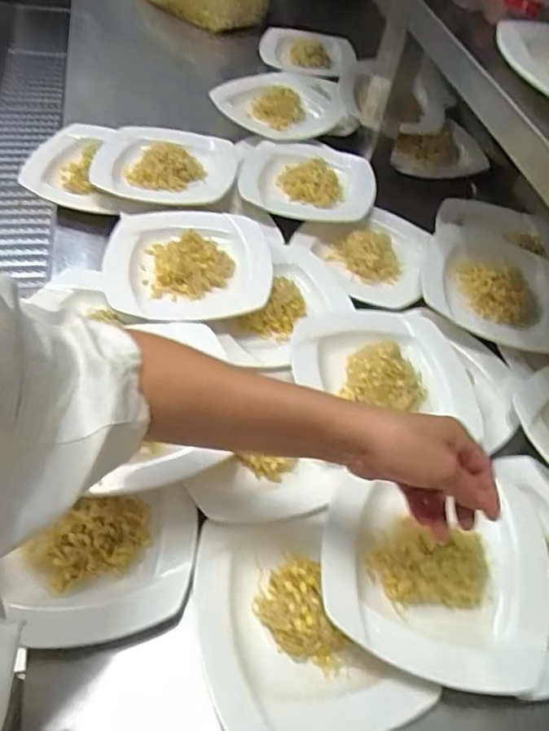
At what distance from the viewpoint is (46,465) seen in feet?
1.039

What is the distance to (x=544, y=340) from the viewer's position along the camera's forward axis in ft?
2.265

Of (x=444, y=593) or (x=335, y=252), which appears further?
(x=335, y=252)

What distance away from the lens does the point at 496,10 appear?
648 millimetres

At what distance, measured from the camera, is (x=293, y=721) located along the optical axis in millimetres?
438

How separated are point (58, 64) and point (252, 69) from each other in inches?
52.67

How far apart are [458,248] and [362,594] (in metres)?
0.479

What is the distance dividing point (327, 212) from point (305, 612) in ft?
1.805

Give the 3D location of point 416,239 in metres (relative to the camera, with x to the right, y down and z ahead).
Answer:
(0.210, -0.186, 0.816)

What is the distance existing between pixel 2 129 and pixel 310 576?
90.22 inches

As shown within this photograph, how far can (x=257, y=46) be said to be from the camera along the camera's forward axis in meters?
1.196

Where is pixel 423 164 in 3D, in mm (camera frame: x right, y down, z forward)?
(255, -344, 941)

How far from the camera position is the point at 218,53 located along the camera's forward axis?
44.37 inches

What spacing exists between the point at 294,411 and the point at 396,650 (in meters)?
0.225

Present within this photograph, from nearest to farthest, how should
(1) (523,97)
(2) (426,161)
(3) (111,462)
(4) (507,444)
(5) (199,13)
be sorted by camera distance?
(3) (111,462) < (1) (523,97) < (4) (507,444) < (2) (426,161) < (5) (199,13)

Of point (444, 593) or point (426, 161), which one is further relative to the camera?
point (426, 161)

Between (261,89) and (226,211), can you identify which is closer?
(226,211)

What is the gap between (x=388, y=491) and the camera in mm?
543

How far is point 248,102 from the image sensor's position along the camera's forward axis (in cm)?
95.2

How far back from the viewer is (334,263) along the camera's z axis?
79.1cm

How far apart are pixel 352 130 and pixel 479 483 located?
758mm

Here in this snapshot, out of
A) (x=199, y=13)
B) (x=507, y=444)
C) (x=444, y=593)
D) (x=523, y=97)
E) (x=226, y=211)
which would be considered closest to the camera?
(x=444, y=593)

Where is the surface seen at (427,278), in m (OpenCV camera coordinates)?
(0.212, -0.120, 0.765)
